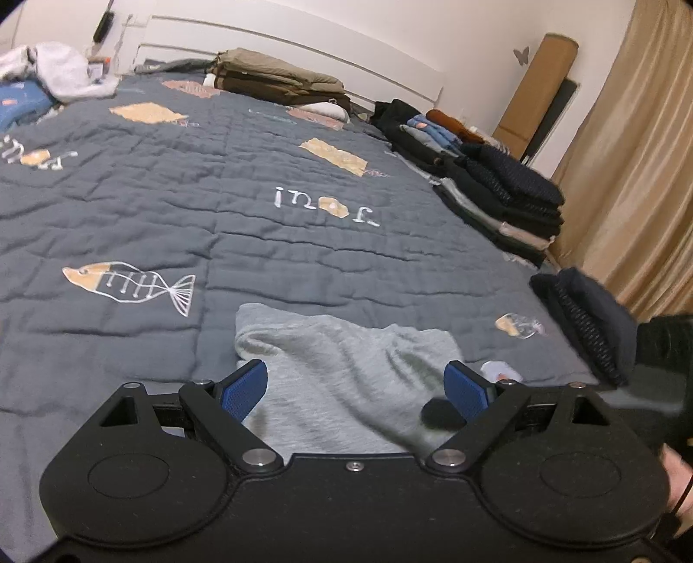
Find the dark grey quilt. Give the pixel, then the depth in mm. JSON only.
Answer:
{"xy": [217, 217], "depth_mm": 393}

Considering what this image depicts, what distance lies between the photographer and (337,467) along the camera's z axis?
60 mm

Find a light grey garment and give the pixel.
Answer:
[347, 368]

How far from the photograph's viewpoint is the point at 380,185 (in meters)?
0.824

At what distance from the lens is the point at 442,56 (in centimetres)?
160.1

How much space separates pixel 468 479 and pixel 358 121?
1818 mm

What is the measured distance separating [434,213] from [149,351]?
0.726m

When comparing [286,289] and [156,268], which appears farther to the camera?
[286,289]

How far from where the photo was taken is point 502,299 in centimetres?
56.2

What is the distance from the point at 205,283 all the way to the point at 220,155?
0.383m

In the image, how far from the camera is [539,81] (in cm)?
158.2

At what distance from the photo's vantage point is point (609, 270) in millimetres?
1240

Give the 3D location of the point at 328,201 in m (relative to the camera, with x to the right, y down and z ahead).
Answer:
(-0.049, -0.154, 0.575)

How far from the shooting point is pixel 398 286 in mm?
453

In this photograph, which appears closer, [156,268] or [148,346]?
[148,346]

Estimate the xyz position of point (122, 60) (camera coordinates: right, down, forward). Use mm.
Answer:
(-1276, -1234, 1083)

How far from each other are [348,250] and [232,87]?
3.808ft

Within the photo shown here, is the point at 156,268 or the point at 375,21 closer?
the point at 156,268

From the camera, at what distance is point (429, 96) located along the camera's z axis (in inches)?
68.44
